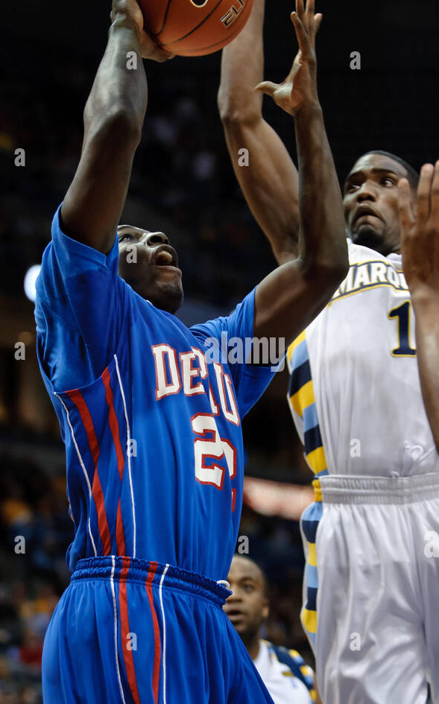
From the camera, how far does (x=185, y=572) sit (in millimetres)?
2958

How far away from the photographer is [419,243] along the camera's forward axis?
2.48 metres

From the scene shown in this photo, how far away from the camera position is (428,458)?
3780 millimetres

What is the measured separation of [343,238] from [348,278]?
0.66 metres

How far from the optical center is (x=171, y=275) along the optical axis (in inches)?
138

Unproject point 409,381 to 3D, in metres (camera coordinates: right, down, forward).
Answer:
(0.63, 0.10, 3.83)

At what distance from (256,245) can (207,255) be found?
2.13 ft

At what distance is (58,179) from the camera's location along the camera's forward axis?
14.9 m

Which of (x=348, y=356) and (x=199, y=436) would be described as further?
(x=348, y=356)

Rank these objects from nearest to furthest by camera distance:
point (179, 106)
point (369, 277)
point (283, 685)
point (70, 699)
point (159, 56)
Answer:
point (70, 699) < point (159, 56) < point (369, 277) < point (283, 685) < point (179, 106)

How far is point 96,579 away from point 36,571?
9.56 meters

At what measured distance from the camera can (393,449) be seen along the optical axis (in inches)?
150

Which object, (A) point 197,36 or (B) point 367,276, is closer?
(A) point 197,36

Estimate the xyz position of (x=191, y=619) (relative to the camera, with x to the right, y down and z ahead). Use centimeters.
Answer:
(-7, 67, 290)

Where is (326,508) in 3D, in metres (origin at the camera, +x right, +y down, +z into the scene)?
(0.36, 0.52, 3.87)

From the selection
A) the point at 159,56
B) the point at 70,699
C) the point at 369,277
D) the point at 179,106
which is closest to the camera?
the point at 70,699

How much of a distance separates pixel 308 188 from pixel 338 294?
764 mm

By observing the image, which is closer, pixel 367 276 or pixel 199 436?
pixel 199 436

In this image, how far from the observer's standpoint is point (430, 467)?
3.78 metres

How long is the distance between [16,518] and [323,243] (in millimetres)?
10291

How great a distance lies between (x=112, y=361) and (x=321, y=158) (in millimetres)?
878

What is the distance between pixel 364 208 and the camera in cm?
421

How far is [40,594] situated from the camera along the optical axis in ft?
38.7
